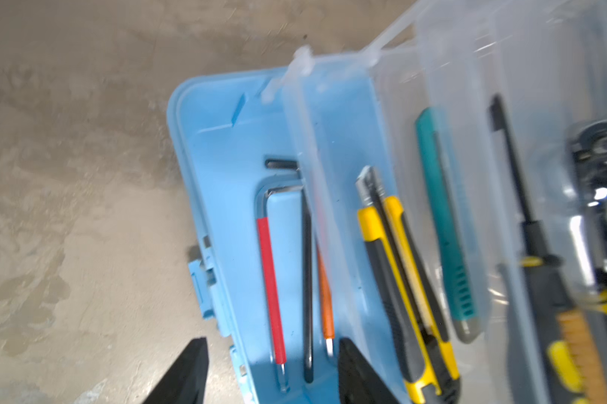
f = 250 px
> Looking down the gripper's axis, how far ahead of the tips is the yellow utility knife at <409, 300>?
roughly 6 cm
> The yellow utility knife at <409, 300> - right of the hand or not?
yes
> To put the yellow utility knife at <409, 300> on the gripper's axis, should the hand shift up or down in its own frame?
down
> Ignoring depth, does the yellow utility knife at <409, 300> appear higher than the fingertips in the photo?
yes
